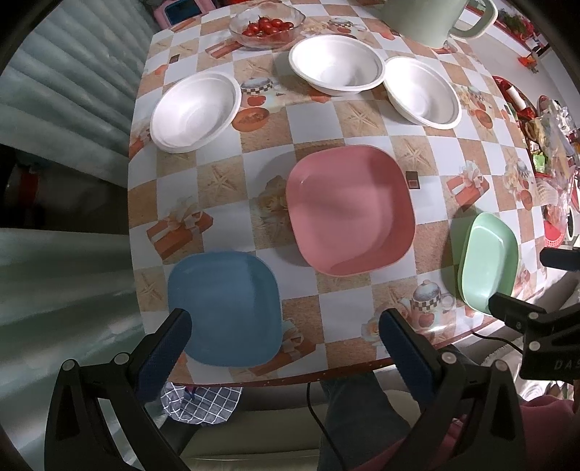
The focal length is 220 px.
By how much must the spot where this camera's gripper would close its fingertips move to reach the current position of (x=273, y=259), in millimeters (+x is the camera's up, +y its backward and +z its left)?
(16, -181, 17)

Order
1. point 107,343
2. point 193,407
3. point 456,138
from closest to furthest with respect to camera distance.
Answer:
point 456,138 → point 107,343 → point 193,407

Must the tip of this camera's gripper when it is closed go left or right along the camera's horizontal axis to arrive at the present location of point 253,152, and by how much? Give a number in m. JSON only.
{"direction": "left", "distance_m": 0.048}

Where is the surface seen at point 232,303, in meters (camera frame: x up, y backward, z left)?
(-0.082, -0.307, 0.076)

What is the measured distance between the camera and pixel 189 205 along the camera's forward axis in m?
0.325

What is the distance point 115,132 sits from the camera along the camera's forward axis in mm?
613

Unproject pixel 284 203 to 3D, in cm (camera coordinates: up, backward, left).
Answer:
(5.9, -31.0, 0.2)

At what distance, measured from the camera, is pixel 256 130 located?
1.040ft

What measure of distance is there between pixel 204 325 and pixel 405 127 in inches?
17.73

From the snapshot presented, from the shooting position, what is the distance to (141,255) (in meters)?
0.334

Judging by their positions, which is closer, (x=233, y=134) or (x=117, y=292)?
(x=233, y=134)

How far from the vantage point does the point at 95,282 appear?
0.488 m

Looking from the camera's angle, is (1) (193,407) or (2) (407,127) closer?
(2) (407,127)

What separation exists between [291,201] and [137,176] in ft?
0.982

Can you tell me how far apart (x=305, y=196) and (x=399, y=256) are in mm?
156

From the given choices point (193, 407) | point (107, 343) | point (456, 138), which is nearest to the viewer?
point (456, 138)

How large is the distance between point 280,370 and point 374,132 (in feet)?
1.310

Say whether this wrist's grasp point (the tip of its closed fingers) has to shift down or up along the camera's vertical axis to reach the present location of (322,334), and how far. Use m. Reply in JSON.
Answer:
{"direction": "down", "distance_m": 0.093}

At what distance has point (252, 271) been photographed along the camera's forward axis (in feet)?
1.010

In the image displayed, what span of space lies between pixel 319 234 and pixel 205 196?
18.1cm

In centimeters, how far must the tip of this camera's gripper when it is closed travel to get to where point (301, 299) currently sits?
18.3

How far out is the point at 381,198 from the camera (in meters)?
0.297

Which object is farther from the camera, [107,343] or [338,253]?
[107,343]

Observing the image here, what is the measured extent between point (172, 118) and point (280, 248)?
0.300 meters

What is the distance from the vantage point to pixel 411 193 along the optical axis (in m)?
0.294

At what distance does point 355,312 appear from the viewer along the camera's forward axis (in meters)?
0.300

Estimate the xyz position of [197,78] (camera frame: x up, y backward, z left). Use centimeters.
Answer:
(29.7, -29.1, 15.7)
